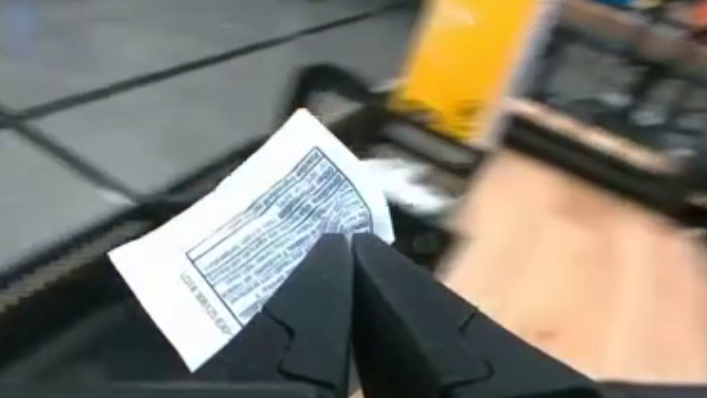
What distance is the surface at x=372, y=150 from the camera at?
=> 0.551 meters.
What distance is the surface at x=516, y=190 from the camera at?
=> 0.598 meters.
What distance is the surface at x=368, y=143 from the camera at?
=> 0.547 meters.
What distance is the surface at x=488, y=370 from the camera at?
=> 0.063 meters.
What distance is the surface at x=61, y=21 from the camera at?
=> 2.705 meters.
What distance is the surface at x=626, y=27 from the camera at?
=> 1.742 meters.
